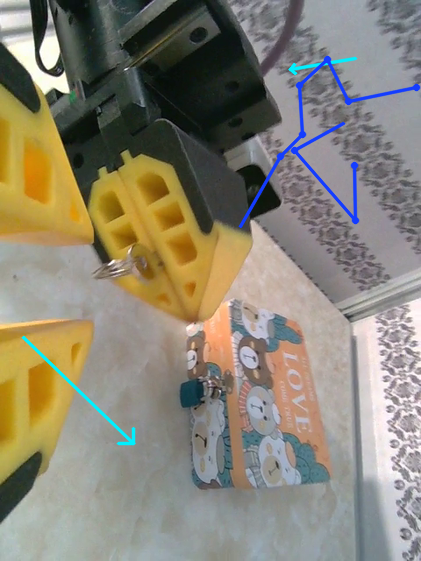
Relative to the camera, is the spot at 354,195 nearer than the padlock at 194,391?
nope

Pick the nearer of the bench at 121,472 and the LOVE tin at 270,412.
the bench

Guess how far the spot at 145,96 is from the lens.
~11.0cm

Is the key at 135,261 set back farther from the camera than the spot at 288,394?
nope

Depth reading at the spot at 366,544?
~46.1cm

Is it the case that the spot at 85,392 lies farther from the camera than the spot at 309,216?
nope

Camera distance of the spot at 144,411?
~31.9cm

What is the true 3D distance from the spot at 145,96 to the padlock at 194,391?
~28.5cm

